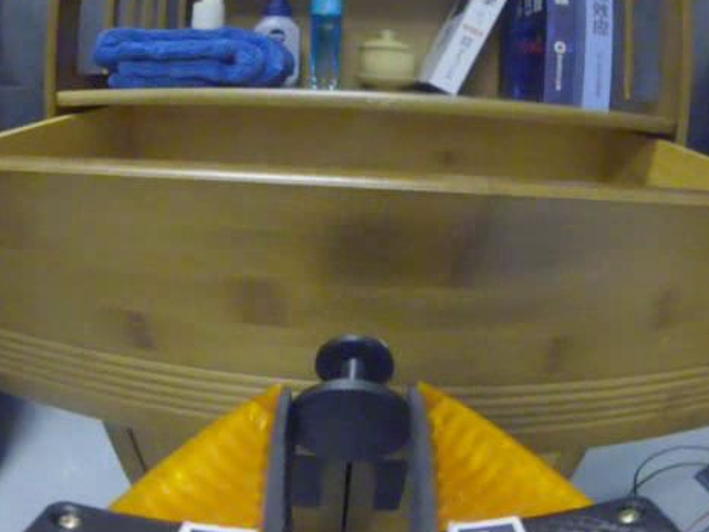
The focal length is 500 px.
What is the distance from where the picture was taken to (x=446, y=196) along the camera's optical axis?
0.140 m

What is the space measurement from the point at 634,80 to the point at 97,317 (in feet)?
1.708

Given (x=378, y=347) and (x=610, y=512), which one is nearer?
(x=610, y=512)

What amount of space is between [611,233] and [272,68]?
33.7cm

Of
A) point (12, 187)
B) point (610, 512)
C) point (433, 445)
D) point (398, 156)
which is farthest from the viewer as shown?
point (398, 156)

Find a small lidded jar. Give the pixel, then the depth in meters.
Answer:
(385, 60), 0.538 meters

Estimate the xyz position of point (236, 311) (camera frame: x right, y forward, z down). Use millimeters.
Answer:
(-38, 156, 17)

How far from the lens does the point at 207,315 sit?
0.517 feet

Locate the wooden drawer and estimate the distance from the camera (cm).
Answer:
[356, 280], 15.1 cm

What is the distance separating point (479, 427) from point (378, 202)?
77 mm

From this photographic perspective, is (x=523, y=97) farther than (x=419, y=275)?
Yes

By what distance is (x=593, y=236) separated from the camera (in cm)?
14.6

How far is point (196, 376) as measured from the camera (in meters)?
0.168

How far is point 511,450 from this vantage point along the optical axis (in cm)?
11.2

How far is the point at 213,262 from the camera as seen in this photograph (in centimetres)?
15.0

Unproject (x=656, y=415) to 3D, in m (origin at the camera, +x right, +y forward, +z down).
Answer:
(0.127, 0.178, 0.077)

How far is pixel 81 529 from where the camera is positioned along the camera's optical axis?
0.068m

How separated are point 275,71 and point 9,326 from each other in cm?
32.1

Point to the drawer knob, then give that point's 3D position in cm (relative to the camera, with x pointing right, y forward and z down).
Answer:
(353,402), at (0.0, 13.4, 4.4)

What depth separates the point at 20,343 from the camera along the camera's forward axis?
168 mm

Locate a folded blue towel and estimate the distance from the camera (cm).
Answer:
(193, 57), 36.9 cm
